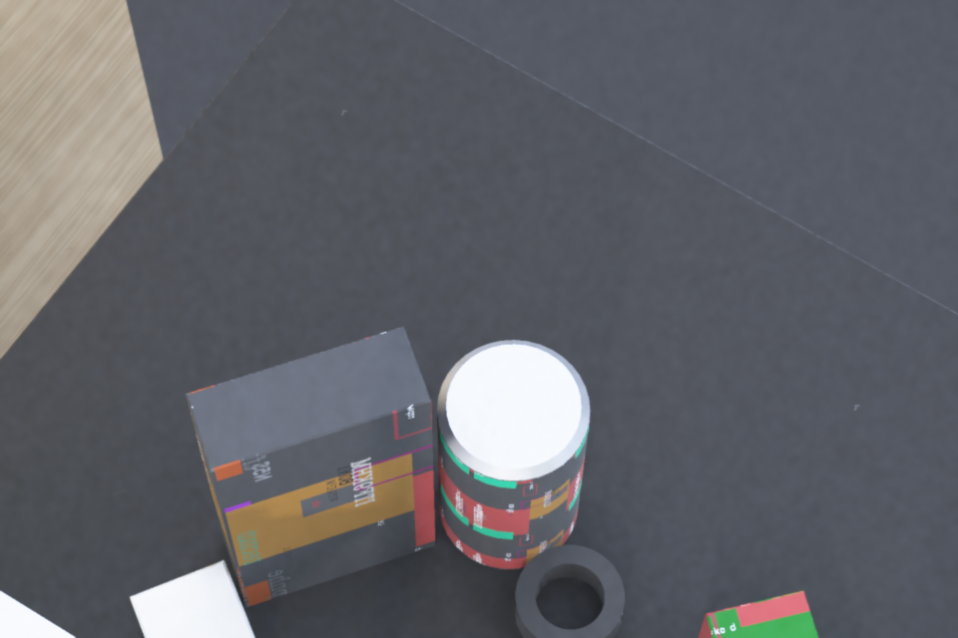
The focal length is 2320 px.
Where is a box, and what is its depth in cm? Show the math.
Pixel: (319, 465)
Edges: (214, 501), (431, 433)
Apparent size = √((431 − 214)² + (501 − 433)²) = 227 px
Actual size ≈ 9.5 cm
Distance from the camera = focal length × actual size / apparent size = 2320 × 9.5 / 227 = 97.1 cm
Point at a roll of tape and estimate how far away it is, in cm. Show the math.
Pixel: (574, 567)
Edges: (516, 591), (624, 591)
Apparent size = 624 − 516 = 108 px
Actual size ≈ 5.0 cm
Distance from the camera = focal length × actual size / apparent size = 2320 × 5.0 / 108 = 107.4 cm
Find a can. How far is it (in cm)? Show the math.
Pixel: (511, 452)
Edges: (438, 454), (584, 454)
Apparent size = 584 − 438 = 146 px
Actual size ≈ 6.4 cm
Distance from the camera = focal length × actual size / apparent size = 2320 × 6.4 / 146 = 101.7 cm
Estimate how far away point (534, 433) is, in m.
0.994
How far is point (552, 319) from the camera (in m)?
1.153
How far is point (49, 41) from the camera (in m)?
1.402
